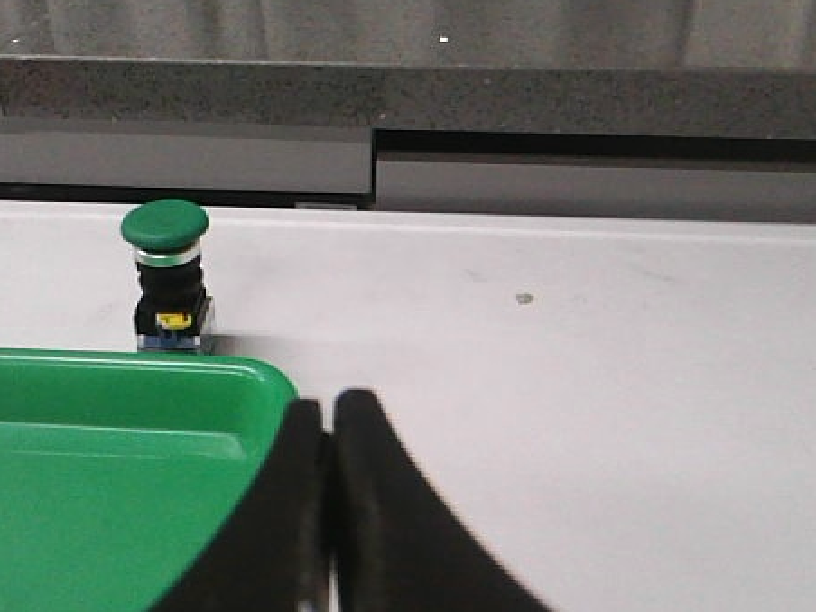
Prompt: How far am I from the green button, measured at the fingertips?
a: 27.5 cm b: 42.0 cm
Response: a

